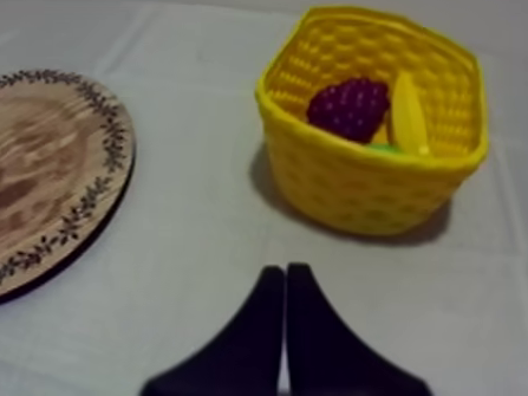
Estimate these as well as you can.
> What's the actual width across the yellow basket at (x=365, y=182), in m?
0.175 m
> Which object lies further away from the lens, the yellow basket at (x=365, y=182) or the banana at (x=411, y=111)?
the banana
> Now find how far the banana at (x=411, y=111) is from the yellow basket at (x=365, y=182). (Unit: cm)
16.0 cm
